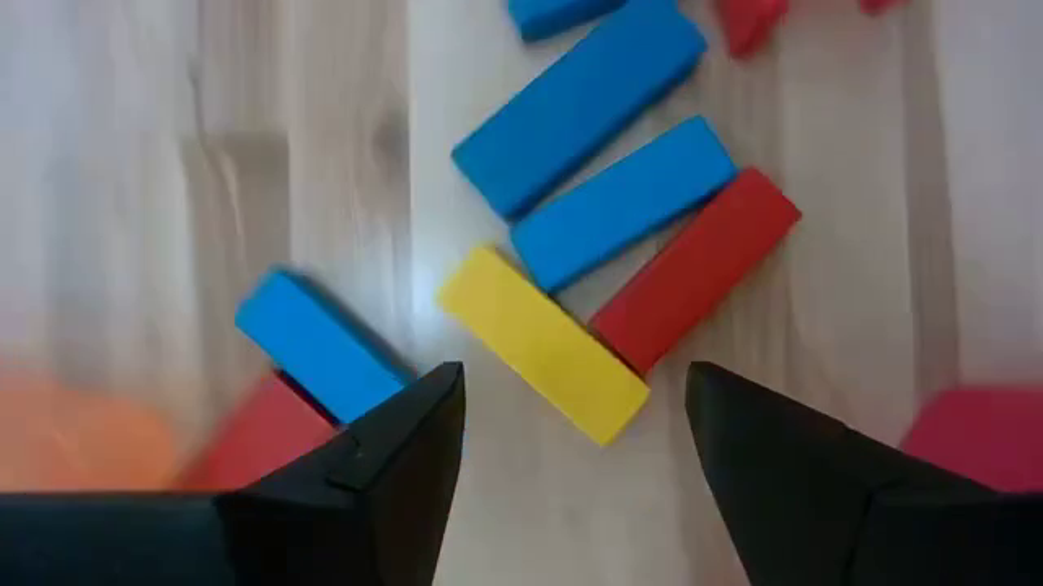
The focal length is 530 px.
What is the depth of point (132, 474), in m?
0.181
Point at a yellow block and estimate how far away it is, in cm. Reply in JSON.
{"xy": [543, 342], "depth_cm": 16.9}
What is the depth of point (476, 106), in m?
0.188
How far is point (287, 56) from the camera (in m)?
0.188
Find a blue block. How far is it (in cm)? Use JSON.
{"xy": [624, 199], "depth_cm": 17.0}
